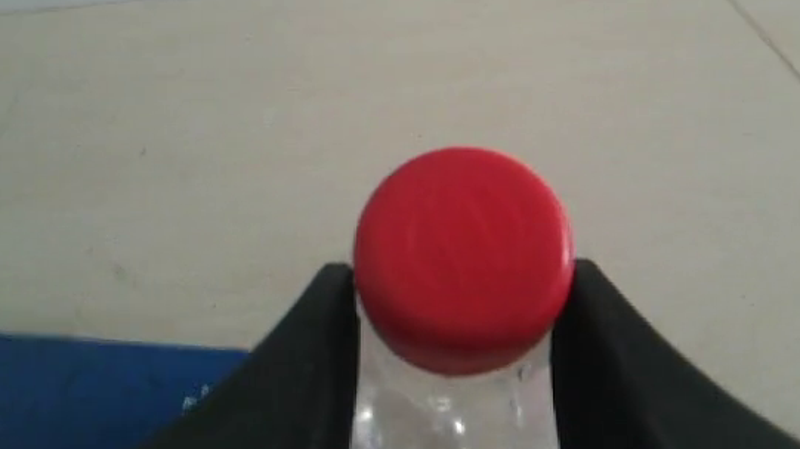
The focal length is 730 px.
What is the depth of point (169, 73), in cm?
44.3
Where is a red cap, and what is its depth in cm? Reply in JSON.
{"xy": [463, 254], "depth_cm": 10.0}
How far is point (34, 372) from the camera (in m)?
0.295
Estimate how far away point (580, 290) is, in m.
0.104
